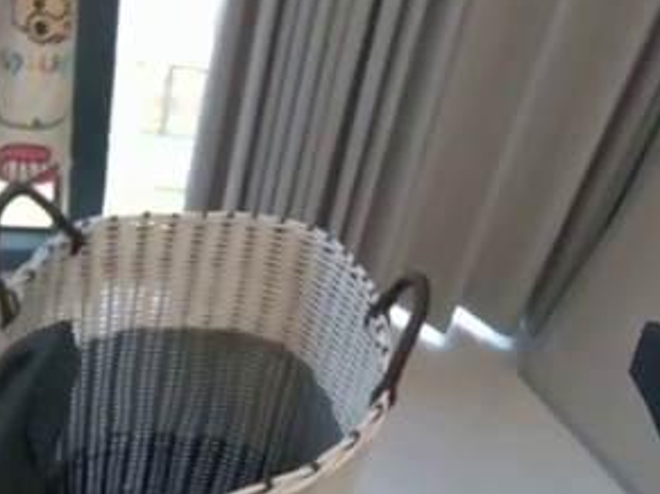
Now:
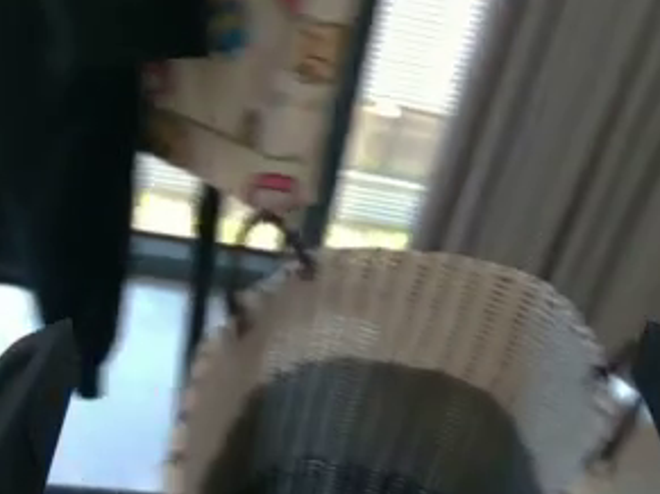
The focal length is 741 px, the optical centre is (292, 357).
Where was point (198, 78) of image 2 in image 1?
out of view
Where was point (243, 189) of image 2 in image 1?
out of view
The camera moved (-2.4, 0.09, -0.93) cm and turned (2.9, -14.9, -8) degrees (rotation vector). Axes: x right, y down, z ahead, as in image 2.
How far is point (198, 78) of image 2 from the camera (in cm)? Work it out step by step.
Match in image 1: out of view, so can't triangulate
Depth by eye ≈ 87.4 cm
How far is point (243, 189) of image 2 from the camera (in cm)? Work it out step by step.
Match in image 1: out of view, so can't triangulate
Depth by eye ≈ 86.4 cm
